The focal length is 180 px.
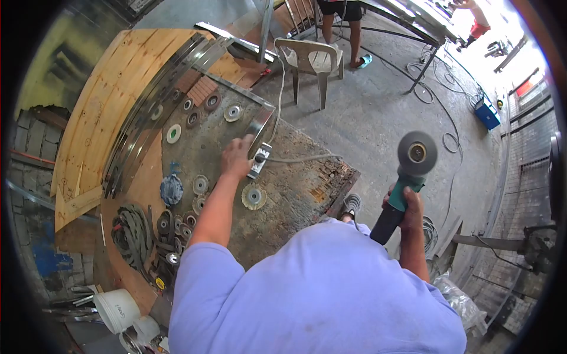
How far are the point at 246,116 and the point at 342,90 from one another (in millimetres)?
1142

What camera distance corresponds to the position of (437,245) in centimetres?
111.4

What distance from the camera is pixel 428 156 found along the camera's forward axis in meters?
0.275

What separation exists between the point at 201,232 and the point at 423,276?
20.87 inches

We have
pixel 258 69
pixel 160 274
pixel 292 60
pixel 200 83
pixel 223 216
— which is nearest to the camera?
pixel 223 216

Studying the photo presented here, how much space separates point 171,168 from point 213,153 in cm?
24.9

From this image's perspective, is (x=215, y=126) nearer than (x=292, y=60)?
Yes

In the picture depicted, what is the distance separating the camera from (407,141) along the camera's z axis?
300 mm

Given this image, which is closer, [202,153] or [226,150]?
[226,150]

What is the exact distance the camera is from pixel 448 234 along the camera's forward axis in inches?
43.22

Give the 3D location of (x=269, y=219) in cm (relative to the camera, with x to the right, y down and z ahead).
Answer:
(-6.3, 13.9, 62.2)

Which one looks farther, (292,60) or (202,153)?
(292,60)

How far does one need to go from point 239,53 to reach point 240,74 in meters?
0.218

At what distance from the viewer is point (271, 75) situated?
1551mm

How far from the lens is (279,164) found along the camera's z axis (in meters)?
0.641

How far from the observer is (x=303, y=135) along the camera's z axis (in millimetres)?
633

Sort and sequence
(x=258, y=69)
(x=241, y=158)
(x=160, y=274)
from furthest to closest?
(x=258, y=69)
(x=160, y=274)
(x=241, y=158)

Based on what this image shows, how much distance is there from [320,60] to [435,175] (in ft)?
4.416

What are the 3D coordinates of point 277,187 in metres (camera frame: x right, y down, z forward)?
(-0.034, 0.025, 0.633)

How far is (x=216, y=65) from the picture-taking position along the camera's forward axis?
1.235m

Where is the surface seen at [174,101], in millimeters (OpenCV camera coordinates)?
(-598, -416, 767)

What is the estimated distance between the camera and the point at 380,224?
1.222ft

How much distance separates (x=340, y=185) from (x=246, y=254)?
417mm
